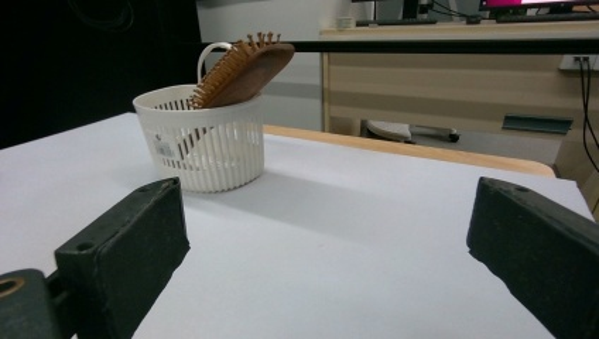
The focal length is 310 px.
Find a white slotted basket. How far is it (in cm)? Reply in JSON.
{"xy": [205, 141], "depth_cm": 32.5}
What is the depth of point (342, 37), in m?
1.358
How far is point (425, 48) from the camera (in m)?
0.989
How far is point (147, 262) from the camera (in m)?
0.074
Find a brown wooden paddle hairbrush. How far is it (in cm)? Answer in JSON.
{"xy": [254, 60], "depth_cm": 27.2}
